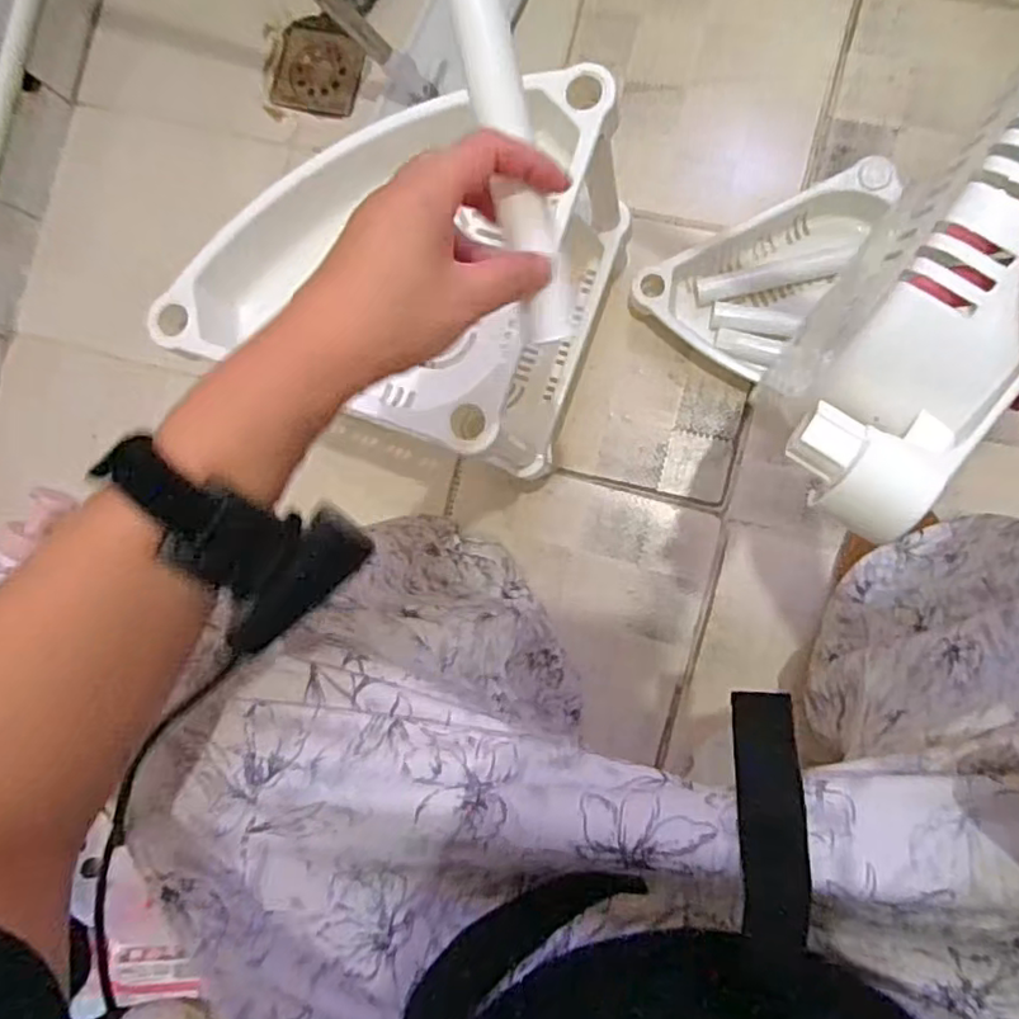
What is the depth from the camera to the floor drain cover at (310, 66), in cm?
91.6
